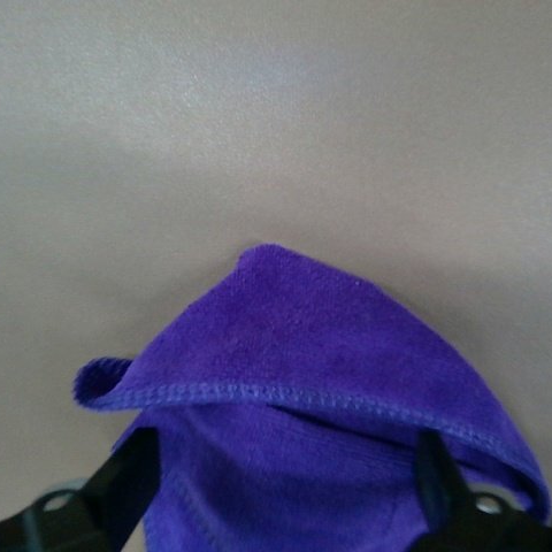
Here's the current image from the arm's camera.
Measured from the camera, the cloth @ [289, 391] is 4.9 inches away.
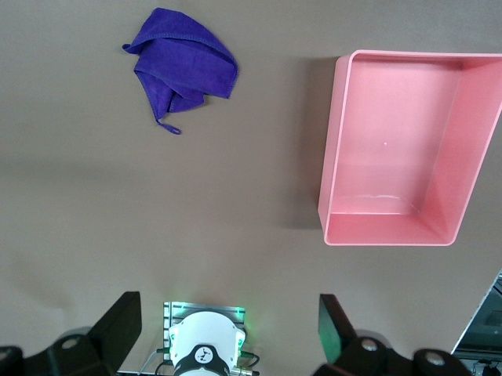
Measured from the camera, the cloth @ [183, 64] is 18.8 inches away.
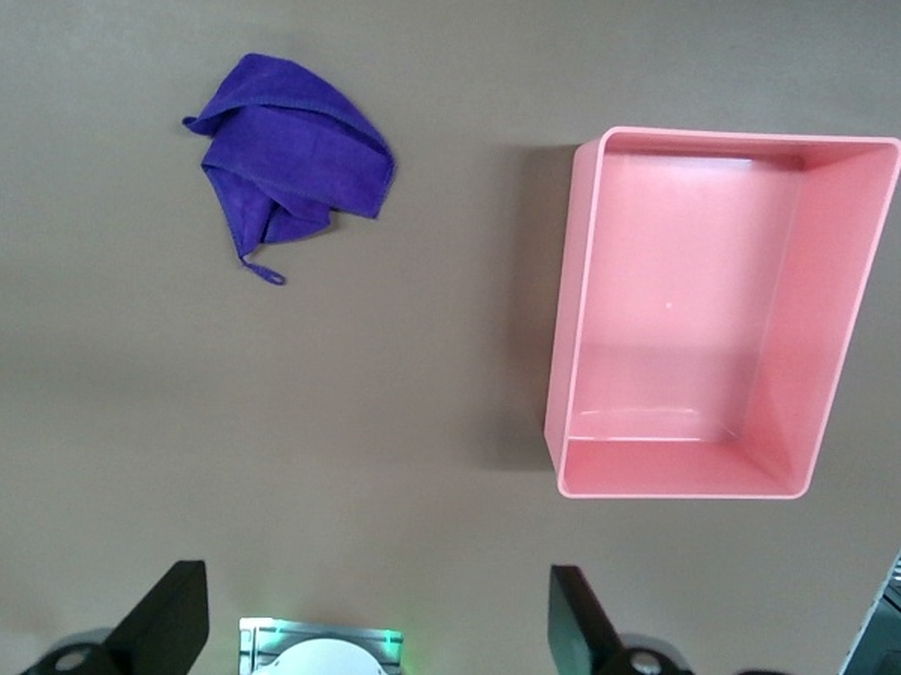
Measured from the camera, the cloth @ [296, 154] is 19.6 inches away.
